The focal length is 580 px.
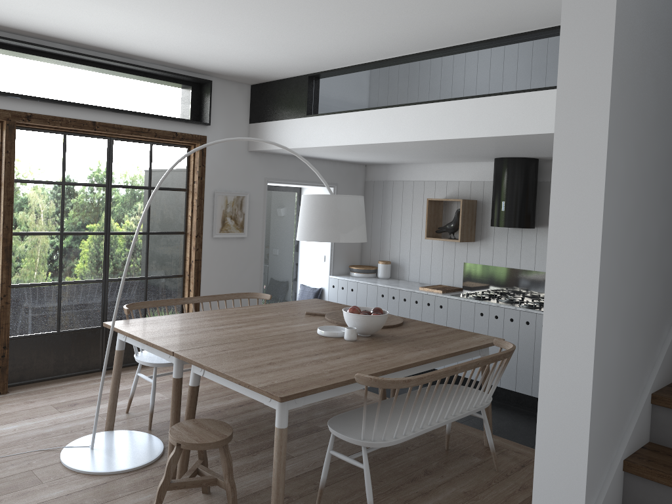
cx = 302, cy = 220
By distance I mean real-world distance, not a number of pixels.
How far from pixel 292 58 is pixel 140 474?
3.36 m

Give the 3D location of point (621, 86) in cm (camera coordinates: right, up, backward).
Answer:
(105, 45, -192)

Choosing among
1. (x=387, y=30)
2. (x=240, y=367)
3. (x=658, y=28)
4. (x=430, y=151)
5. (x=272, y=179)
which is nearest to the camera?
(x=658, y=28)

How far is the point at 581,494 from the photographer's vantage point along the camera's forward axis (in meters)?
1.91

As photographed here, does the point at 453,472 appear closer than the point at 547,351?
No

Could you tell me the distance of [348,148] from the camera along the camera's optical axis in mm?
5414

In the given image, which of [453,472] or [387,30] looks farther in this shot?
[387,30]

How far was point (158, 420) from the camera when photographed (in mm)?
4223

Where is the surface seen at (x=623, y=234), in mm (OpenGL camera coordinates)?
(1116, -48, -2014)

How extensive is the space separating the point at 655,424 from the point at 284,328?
2320mm

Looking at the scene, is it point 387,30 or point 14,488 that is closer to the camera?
point 14,488

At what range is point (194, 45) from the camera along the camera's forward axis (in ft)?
15.2

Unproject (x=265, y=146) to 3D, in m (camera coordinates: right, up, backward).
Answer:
(-0.38, 0.76, -5.94)

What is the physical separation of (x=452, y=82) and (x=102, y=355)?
3.86 m

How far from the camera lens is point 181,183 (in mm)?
5785

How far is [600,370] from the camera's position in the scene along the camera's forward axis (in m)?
1.93

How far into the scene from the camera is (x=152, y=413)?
4.05 metres

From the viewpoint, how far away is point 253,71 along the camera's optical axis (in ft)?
18.0

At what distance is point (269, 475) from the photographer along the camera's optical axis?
345cm

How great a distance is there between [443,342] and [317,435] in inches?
43.8

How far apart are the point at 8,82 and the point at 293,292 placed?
417 cm

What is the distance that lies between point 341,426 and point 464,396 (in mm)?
994

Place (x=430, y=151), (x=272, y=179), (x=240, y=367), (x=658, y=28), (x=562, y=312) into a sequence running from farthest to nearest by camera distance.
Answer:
1. (x=272, y=179)
2. (x=430, y=151)
3. (x=240, y=367)
4. (x=658, y=28)
5. (x=562, y=312)
